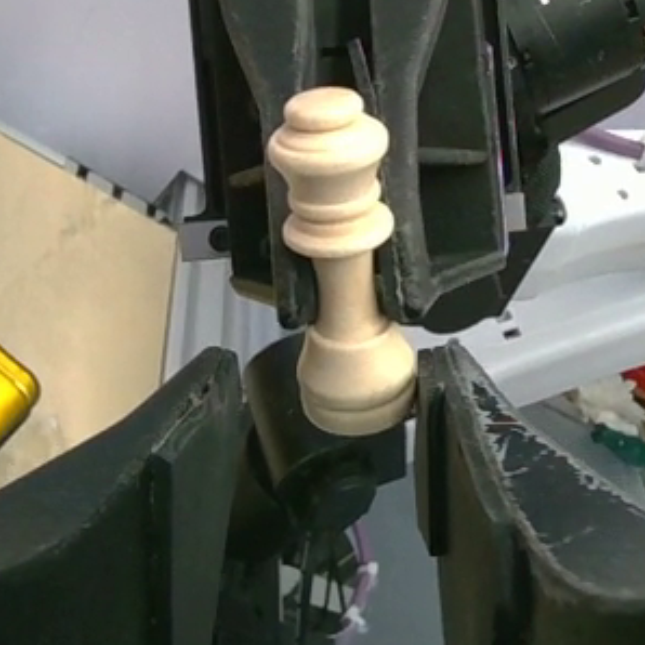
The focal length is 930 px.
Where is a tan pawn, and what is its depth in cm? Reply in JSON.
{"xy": [325, 148], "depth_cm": 11.6}
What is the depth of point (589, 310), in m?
0.447
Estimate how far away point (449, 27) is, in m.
0.200
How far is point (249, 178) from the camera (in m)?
0.196
